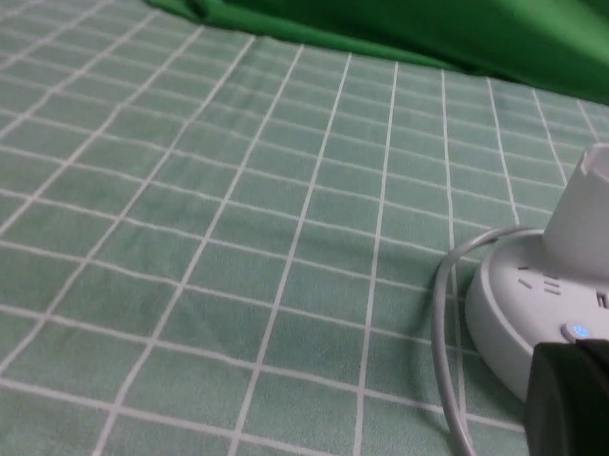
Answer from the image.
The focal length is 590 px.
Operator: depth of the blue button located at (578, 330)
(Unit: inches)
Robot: 10.8
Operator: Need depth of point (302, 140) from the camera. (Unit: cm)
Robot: 45.3
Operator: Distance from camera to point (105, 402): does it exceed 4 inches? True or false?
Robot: True
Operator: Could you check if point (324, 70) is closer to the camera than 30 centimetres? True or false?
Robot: False
